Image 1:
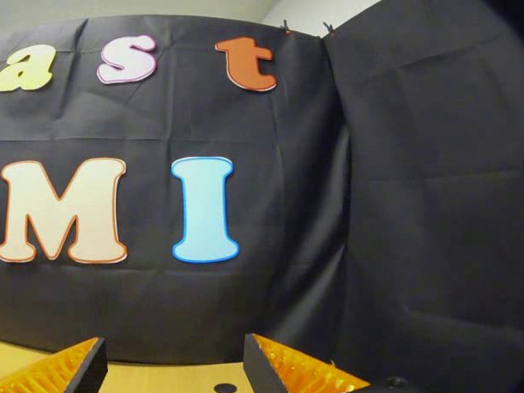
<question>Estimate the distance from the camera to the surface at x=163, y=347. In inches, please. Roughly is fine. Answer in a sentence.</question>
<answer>The z-distance from the camera to the surface at x=163, y=347 is 24in.</answer>
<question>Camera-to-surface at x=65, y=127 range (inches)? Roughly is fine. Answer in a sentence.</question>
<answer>The distance from the camera to the surface at x=65, y=127 is 24in.</answer>
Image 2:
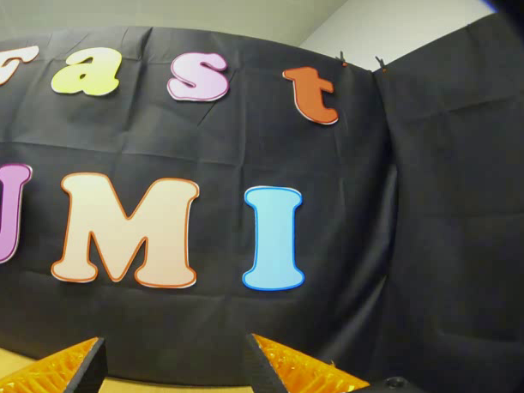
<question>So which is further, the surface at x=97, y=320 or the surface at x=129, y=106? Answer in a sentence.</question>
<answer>Of the surface at x=97, y=320 and the surface at x=129, y=106, the more remote from the camera is the surface at x=129, y=106.</answer>
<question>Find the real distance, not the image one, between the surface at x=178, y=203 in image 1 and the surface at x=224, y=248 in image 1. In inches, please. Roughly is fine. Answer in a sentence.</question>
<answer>The distance from the surface at x=178, y=203 in image 1 to the surface at x=224, y=248 in image 1 is 7in.</answer>
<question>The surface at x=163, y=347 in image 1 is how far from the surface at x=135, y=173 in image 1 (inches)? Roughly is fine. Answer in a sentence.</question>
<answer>Going straight from the surface at x=135, y=173 in image 1 to the surface at x=163, y=347 in image 1 covers 22in.</answer>
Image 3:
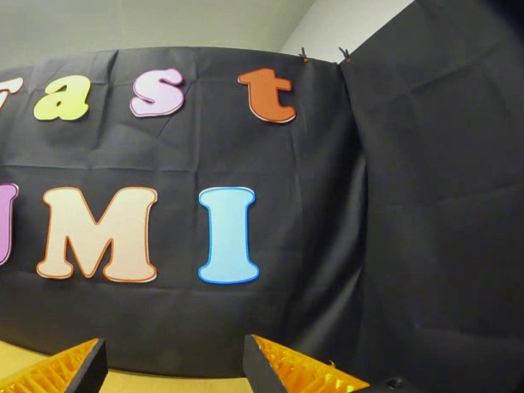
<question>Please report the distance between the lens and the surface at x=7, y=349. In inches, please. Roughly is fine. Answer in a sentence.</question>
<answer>The surface at x=7, y=349 appears at a camera distance of 18in.</answer>
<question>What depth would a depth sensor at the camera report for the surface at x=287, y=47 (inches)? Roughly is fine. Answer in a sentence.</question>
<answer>The surface at x=287, y=47 lies at roughly 92in from the camera.</answer>
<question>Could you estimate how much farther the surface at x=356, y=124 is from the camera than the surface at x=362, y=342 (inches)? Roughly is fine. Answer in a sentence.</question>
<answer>The extra depth of the surface at x=356, y=124 over the surface at x=362, y=342 is 10in.</answer>
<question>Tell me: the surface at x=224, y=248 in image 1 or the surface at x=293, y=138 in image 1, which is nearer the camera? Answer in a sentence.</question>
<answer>Of the two, the surface at x=224, y=248 in image 1 and the surface at x=293, y=138 in image 1, the one nearest the camera is the surface at x=224, y=248 in image 1.</answer>
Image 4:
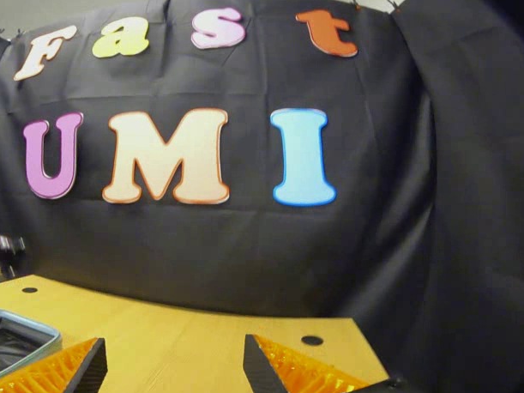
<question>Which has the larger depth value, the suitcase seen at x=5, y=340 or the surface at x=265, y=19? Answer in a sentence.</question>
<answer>Out of the suitcase seen at x=5, y=340 and the surface at x=265, y=19, the one further from the camera is the surface at x=265, y=19.</answer>
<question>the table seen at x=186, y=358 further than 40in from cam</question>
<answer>no</answer>
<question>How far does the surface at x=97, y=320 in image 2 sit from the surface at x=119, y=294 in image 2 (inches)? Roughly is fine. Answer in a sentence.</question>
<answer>Taking depth into account, the surface at x=119, y=294 in image 2 and the surface at x=97, y=320 in image 2 are 4in apart.</answer>
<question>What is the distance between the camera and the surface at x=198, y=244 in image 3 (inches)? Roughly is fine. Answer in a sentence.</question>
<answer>The surface at x=198, y=244 in image 3 is at a depth of 30in.</answer>
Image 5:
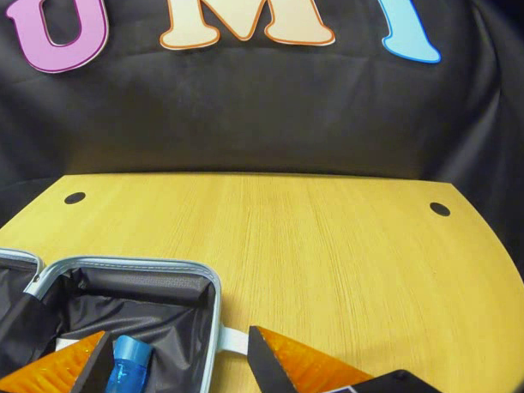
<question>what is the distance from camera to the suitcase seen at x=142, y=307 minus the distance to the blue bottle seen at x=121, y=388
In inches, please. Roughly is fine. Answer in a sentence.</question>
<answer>Compared with the blue bottle seen at x=121, y=388, the suitcase seen at x=142, y=307 is farther from the lens by 5in.</answer>
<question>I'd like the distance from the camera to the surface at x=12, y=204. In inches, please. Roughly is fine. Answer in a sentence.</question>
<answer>From the viewpoint of this photo, the surface at x=12, y=204 is 24in away.</answer>
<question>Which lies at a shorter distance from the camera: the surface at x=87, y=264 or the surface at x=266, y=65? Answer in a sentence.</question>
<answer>Depth-wise, of the surface at x=87, y=264 and the surface at x=266, y=65, the nearer is the surface at x=87, y=264.</answer>
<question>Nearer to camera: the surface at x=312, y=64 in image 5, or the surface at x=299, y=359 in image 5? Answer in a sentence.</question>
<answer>In the comparison between the surface at x=312, y=64 in image 5 and the surface at x=299, y=359 in image 5, the closer to the camera is the surface at x=299, y=359 in image 5.</answer>
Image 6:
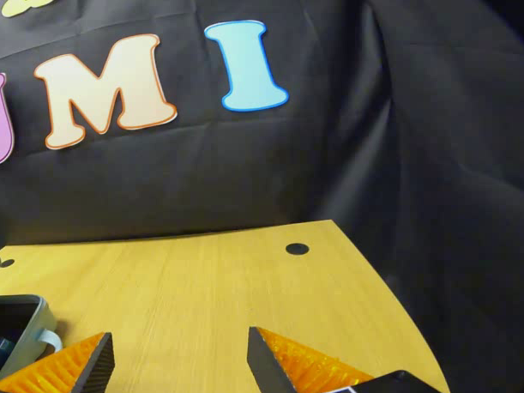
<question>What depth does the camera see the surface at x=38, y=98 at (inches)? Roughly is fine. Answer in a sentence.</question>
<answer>The surface at x=38, y=98 sits 21in from the camera.</answer>
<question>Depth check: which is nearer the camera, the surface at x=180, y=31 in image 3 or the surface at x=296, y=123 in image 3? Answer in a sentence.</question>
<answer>Out of the surface at x=180, y=31 in image 3 and the surface at x=296, y=123 in image 3, closest to the camera is the surface at x=296, y=123 in image 3.</answer>
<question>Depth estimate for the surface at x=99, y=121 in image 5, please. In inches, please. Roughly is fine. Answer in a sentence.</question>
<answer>The surface at x=99, y=121 in image 5 sits 22in from the camera.</answer>
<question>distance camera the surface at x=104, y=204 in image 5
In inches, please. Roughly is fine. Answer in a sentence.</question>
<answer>The image puts the surface at x=104, y=204 in image 5 at a depth of 21in.</answer>
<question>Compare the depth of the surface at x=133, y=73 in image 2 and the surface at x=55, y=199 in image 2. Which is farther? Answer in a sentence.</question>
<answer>Comparing how far the surface at x=133, y=73 in image 2 and the surface at x=55, y=199 in image 2 are from the camera, the farther is the surface at x=133, y=73 in image 2.</answer>
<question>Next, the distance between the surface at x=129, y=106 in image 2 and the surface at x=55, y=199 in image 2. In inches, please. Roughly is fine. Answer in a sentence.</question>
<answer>The distance from the surface at x=129, y=106 in image 2 to the surface at x=55, y=199 in image 2 is 15in.</answer>
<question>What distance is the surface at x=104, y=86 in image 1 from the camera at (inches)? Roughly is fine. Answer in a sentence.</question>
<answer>The range from the camera to the surface at x=104, y=86 in image 1 is 27in.</answer>
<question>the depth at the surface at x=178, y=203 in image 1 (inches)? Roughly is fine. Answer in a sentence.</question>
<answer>The depth of the surface at x=178, y=203 in image 1 is 27in.</answer>
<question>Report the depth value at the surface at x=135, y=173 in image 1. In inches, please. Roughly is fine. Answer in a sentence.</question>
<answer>The surface at x=135, y=173 in image 1 lies at roughly 26in from the camera.</answer>
